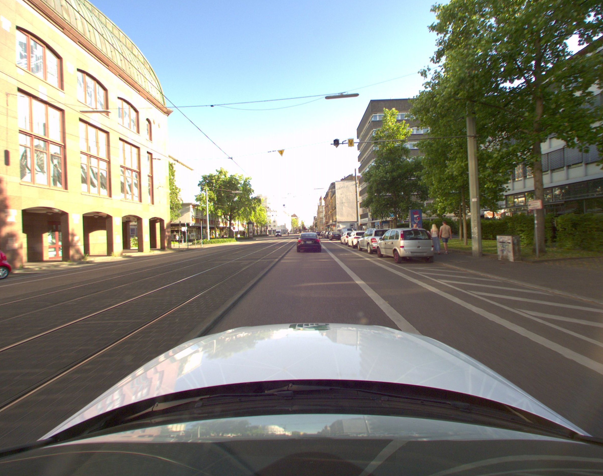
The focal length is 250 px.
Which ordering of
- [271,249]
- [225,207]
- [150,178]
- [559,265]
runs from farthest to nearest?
1. [225,207]
2. [150,178]
3. [271,249]
4. [559,265]

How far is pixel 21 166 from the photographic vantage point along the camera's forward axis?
14410 millimetres

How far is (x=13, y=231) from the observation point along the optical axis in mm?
13922

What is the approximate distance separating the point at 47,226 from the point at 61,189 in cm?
393

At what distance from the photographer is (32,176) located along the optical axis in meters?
15.1

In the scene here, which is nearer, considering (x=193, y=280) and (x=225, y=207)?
(x=193, y=280)

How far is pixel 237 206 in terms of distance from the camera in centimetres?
5943

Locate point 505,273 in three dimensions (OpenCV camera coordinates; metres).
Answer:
(6.53, 1.11, 7.75)

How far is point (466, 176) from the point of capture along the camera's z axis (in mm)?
13153

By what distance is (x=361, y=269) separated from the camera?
9.69m

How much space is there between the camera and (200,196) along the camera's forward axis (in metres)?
49.1

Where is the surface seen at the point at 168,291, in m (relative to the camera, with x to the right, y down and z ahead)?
(-3.78, 1.49, 7.10)

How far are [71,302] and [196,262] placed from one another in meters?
7.56

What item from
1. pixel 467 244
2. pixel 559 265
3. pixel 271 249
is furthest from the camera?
pixel 271 249

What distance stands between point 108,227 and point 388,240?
72.8 feet

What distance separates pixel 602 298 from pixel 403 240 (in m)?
6.25

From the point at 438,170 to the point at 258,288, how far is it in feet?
45.4

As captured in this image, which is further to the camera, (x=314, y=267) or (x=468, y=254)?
(x=468, y=254)

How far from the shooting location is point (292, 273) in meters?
9.23

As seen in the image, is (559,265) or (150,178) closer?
(559,265)

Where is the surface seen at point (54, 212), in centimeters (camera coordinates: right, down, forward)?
(-1685, -171, 1707)

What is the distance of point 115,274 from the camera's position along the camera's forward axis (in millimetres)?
11672

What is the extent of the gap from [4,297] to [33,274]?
8113 mm
